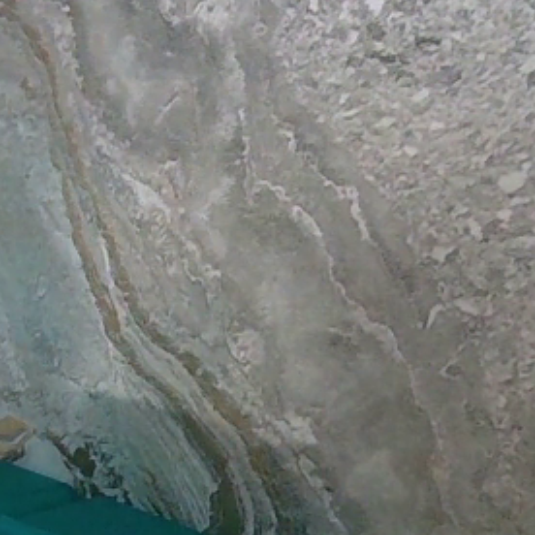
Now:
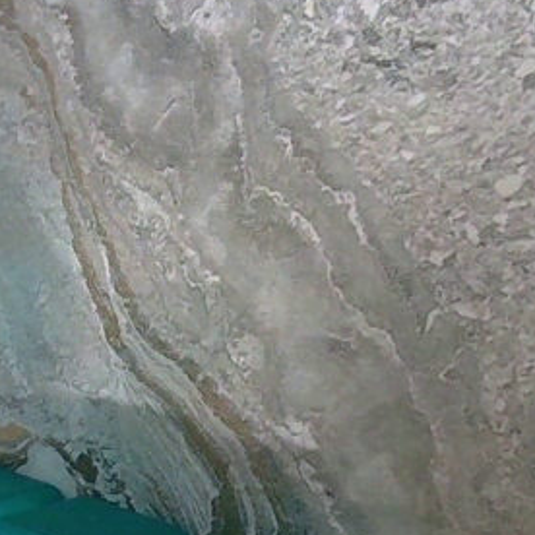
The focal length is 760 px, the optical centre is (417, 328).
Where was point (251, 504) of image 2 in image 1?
[249, 499]
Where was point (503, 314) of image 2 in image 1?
[505, 311]
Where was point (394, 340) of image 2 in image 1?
[395, 335]
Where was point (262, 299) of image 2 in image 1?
[263, 294]
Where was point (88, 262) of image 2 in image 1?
[87, 255]
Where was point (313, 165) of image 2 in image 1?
[315, 160]
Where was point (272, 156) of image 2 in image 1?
[274, 150]
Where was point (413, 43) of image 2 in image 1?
[418, 39]
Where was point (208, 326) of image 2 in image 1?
[208, 320]
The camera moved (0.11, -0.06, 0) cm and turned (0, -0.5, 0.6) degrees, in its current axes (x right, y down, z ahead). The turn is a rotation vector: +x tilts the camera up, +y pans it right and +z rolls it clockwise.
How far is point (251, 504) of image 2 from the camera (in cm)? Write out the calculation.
Match in image 1: (249, 499)
Lens distortion: small
With the camera's turn undone = (249, 499) rotated by (0, 0.5, -0.6) degrees = (258, 500)
Disparity in x = 258 - 251 = 7 px, too small to triangulate
Depth ≈ 12.0 cm
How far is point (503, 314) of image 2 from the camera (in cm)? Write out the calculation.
Match in image 1: (505, 311)
Lens distortion: small
With the camera's turn undone = (505, 311) rotated by (0, 0.5, -0.6) degrees = (512, 310)
Disparity in x = 512 - 503 = 9 px, too small to triangulate
Depth ≈ 10.1 cm
